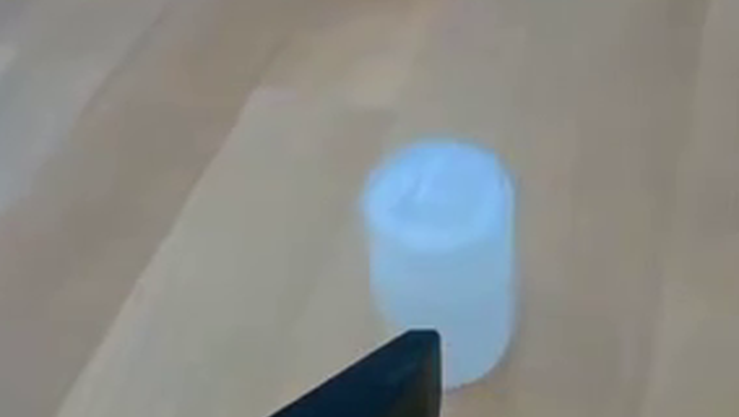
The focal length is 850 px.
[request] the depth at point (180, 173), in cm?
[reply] 27.4
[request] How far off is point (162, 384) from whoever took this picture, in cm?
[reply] 22.9
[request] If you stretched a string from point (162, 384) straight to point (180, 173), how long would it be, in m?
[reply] 0.071
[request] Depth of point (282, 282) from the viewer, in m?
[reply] 0.245
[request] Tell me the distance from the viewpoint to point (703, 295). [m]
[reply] 0.225
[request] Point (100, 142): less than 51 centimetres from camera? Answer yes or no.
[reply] yes
